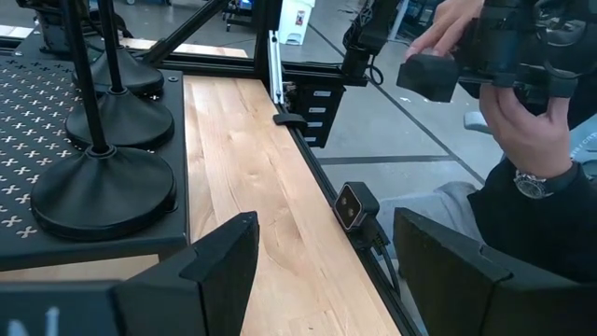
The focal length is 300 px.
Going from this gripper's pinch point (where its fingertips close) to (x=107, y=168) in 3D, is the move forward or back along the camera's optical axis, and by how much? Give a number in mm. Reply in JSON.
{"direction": "forward", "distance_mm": 43}

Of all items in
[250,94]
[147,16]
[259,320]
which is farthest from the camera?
[147,16]

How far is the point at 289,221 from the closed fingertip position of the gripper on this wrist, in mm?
263

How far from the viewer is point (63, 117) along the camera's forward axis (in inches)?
8.32

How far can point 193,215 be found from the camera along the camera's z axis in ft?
1.127

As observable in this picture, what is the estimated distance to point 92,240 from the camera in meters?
0.145

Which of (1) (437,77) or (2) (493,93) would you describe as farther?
(2) (493,93)

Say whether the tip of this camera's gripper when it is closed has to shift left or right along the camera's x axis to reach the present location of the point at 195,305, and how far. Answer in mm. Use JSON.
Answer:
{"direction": "left", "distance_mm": 30}

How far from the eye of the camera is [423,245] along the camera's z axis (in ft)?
0.277

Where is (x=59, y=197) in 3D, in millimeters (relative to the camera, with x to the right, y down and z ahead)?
(-119, 13, 146)

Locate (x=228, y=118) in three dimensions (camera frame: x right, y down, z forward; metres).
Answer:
(-0.126, -0.091, 0.522)

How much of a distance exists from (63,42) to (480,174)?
8.632 ft

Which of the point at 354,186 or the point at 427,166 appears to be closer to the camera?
the point at 354,186

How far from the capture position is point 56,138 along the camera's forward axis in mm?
193

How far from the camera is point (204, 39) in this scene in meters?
3.047

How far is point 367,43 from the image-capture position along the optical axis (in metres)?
0.704

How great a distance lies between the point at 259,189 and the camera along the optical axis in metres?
0.400

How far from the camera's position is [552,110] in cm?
25.7

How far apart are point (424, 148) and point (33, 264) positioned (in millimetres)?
2654

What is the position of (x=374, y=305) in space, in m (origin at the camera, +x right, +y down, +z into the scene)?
(0.074, 0.136, 0.302)

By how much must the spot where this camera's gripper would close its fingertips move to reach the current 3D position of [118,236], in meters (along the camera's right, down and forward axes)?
(-0.101, 0.014, 0.039)

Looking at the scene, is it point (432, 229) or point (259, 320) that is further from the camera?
point (259, 320)

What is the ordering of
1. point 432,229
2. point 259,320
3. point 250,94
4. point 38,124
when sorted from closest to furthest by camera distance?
point 432,229 → point 38,124 → point 259,320 → point 250,94

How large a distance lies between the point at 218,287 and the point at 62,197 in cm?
12.8

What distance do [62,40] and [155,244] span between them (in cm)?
55.2

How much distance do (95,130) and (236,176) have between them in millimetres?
268

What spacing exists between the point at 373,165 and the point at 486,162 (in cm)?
114.9
